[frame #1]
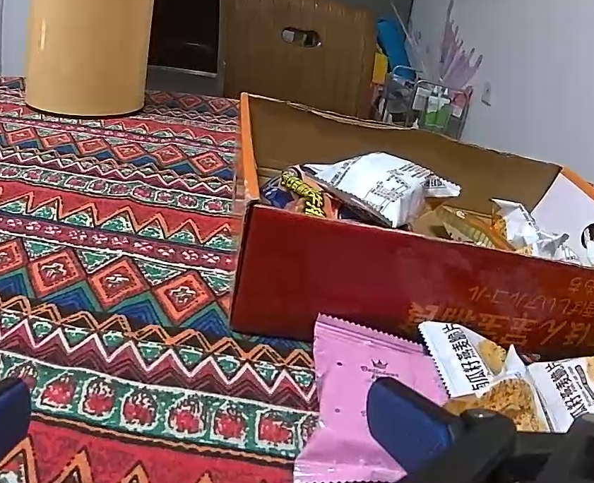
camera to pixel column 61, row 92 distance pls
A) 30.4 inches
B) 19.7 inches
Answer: B
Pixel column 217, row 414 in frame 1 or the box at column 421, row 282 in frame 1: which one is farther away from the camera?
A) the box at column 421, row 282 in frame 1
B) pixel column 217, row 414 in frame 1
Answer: A
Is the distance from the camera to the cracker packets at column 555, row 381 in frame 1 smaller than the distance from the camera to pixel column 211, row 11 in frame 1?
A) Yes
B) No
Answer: A
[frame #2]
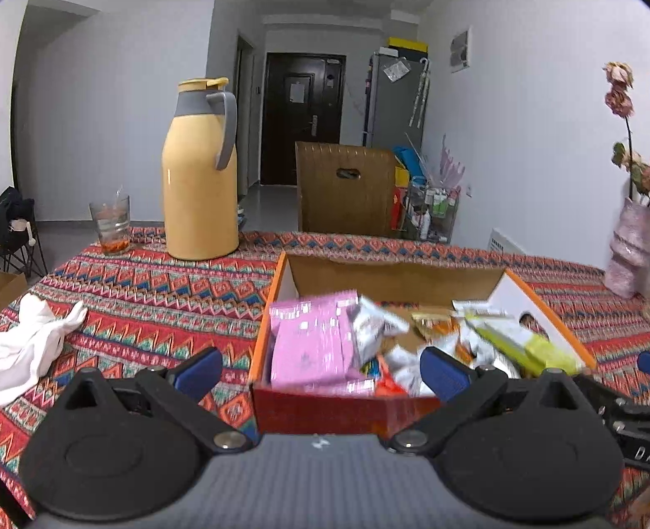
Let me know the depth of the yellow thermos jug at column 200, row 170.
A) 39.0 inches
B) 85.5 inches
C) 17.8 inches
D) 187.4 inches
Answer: C
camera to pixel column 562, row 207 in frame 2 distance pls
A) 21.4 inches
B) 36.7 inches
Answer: B
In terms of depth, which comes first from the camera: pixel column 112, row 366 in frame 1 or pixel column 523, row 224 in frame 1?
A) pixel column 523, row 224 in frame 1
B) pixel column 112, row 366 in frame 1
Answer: B
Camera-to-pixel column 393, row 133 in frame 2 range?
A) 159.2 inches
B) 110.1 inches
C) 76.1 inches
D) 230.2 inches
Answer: B
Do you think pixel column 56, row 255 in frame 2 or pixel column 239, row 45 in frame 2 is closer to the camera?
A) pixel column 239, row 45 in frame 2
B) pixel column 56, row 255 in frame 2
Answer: B
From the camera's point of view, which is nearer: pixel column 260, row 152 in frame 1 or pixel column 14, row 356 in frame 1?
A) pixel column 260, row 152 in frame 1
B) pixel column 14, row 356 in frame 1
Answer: B
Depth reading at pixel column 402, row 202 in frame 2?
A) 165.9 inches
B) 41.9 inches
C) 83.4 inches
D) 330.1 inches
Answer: C
